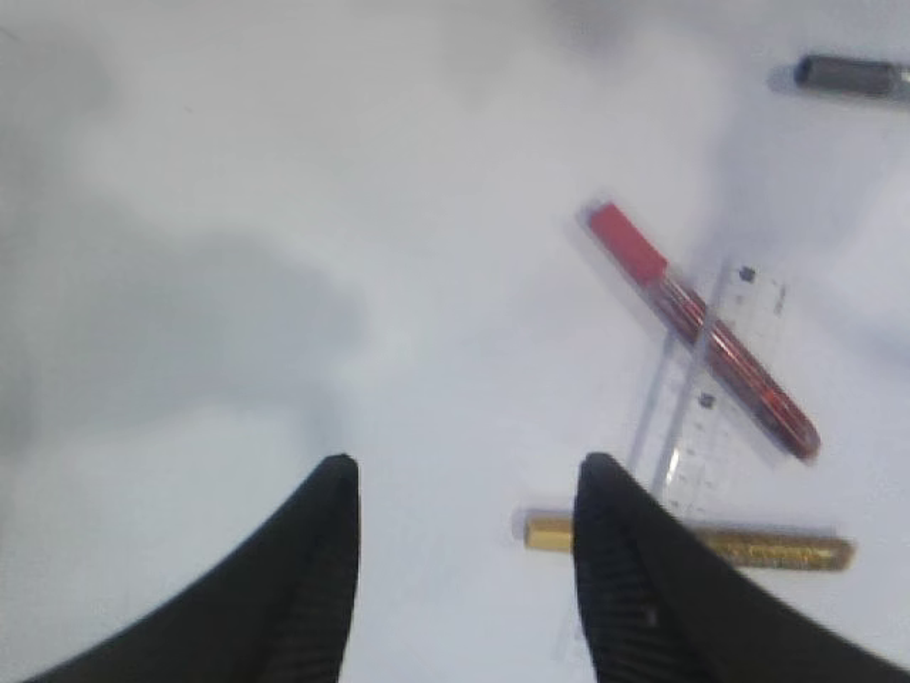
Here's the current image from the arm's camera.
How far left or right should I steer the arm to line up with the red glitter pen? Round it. right 0.08 metres
